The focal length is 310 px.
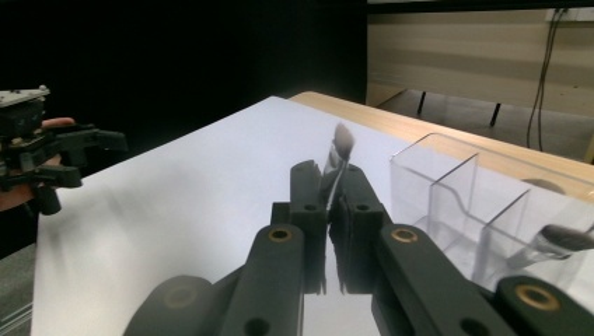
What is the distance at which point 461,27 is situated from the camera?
131.2 cm

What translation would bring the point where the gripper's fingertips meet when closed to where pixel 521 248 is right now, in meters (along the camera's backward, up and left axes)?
(-0.071, -0.041, -0.128)

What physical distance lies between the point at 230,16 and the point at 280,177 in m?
0.822

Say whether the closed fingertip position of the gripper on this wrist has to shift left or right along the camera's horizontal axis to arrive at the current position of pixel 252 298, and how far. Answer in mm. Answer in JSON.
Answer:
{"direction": "left", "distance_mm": 16}

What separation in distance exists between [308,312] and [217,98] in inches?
37.71

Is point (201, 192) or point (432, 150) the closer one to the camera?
point (432, 150)

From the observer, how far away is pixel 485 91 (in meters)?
1.362

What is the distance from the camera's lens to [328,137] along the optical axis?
20.07 inches

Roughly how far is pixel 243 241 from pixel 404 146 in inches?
10.50

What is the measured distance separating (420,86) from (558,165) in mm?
1336

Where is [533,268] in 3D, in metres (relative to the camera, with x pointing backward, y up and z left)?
(-0.184, -0.061, -0.144)

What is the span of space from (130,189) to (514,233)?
509 mm

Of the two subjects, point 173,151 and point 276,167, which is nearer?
point 276,167

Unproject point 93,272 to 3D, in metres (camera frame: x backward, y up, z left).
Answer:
(-0.353, -0.122, 0.238)

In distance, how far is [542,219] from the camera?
0.223 m

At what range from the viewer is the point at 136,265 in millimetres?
350

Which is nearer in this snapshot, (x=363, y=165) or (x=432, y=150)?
(x=432, y=150)

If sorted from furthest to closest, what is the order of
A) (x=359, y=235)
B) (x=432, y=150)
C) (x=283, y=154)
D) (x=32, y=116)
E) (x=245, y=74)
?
(x=245, y=74) > (x=283, y=154) > (x=32, y=116) > (x=432, y=150) > (x=359, y=235)

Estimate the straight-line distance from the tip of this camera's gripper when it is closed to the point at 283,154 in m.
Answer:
0.382

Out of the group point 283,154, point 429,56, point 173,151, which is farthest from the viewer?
point 429,56

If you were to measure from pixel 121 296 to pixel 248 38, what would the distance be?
0.975 m

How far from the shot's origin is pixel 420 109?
77.67 inches

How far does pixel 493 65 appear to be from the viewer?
4.218 ft

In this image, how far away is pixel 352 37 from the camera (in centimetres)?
131.2

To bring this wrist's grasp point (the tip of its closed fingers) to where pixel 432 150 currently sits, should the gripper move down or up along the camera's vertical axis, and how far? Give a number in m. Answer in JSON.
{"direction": "up", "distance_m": 0.024}

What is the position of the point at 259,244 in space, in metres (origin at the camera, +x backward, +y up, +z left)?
(-0.066, -0.017, 0.008)

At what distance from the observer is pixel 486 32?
1250 millimetres
